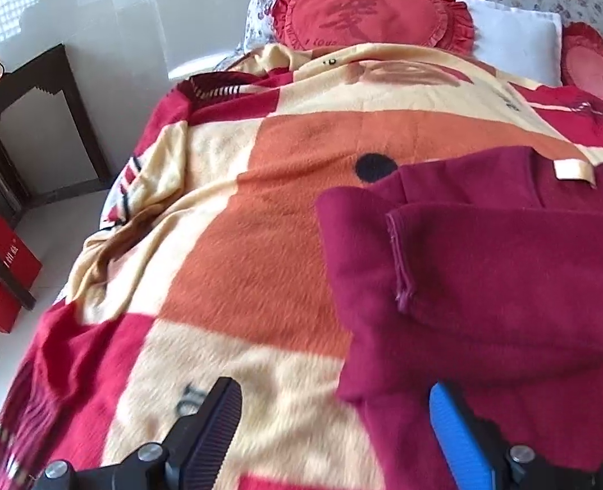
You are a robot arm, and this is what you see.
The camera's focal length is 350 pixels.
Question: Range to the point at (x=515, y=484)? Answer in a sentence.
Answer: Along the camera's viewing axis, the point at (x=515, y=484) is 54 mm out.

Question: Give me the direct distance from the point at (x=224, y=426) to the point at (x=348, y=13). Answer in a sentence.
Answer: The distance of the point at (x=224, y=426) from the point at (x=348, y=13) is about 782 mm.

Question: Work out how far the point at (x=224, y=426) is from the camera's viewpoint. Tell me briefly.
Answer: The point at (x=224, y=426) is at a depth of 93 mm.

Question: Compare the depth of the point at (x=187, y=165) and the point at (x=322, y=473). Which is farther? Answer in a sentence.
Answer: Out of the point at (x=187, y=165) and the point at (x=322, y=473), the one further from the camera is the point at (x=187, y=165).

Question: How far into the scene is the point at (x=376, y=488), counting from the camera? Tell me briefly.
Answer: The depth at the point at (x=376, y=488) is 140 mm.

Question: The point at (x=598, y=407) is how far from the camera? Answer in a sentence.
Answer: In camera coordinates, the point at (x=598, y=407) has a depth of 132 mm.

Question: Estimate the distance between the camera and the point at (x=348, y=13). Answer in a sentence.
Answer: The distance between the lens and the point at (x=348, y=13) is 623 mm.

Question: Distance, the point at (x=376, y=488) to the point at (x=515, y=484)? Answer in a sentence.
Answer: The point at (x=515, y=484) lies at a distance from the point at (x=376, y=488) of about 110 mm.

